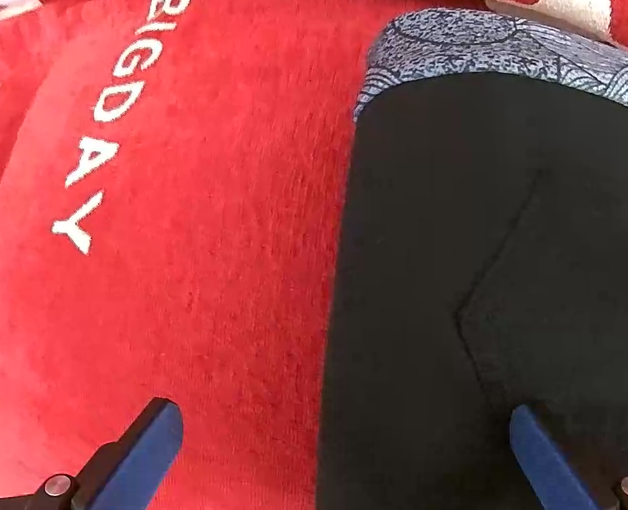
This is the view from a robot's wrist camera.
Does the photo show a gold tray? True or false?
False.
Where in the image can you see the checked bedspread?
No checked bedspread visible.
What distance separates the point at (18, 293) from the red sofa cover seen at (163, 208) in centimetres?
~11.5 cm.
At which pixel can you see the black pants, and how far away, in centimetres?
(565, 312), 9.9 cm
